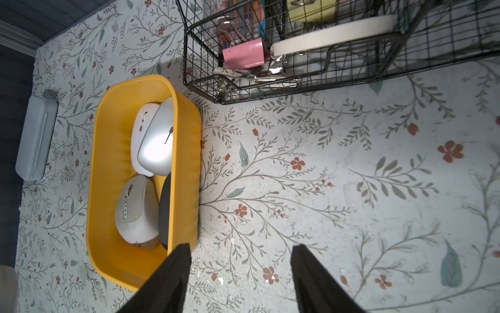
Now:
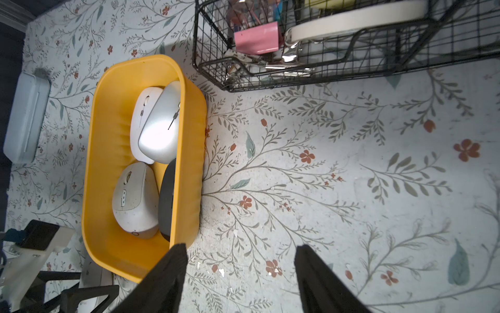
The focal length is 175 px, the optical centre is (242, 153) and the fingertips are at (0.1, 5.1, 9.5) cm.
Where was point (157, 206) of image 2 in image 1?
[157, 217]
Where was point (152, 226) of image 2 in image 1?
[153, 237]
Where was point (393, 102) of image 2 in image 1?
[377, 107]
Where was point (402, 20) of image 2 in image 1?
[370, 35]
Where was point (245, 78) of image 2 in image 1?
[234, 91]
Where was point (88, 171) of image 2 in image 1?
[91, 186]
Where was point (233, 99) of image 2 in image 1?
[225, 111]
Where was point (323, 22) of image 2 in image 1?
[299, 39]
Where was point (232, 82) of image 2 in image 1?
[224, 95]
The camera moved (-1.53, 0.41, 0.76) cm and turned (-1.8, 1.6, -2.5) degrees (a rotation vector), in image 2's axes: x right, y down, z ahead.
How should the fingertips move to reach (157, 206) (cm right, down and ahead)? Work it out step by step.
Match in image 1: (157, 217)
Lens distortion: small
Corrected for the turn = (157, 217) rotated by (1.8, -1.6, 2.5) degrees = (149, 208)
Parallax in x = 149 − 157 = -8 px, too small to triangulate
Estimated depth ≈ 26.7 cm
Right of the camera ≈ -13.0 cm
Down from the camera ≈ 7.6 cm
Offset = (right, down, depth) − fingertips = (-13.0, 7.6, 26.7) − (0.1, 5.1, 9.5) = (-13.1, 2.5, 17.2) cm
Between the fingers? no
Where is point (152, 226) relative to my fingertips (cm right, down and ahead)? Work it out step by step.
Match in image 1: (153, 237)
Lens distortion: small
Corrected for the turn = (153, 237) rotated by (1.8, -1.6, 2.5) degrees = (145, 227)
Parallax in x = 145 − 152 = -7 px, too small to triangulate
Estimated depth ≈ 26.0 cm
Right of the camera ≈ -13.4 cm
Down from the camera ≈ 10.1 cm
Offset = (right, down, depth) − fingertips = (-13.4, 10.1, 26.0) − (0.1, 5.1, 9.5) = (-13.5, 5.0, 16.5) cm
Between the fingers? no
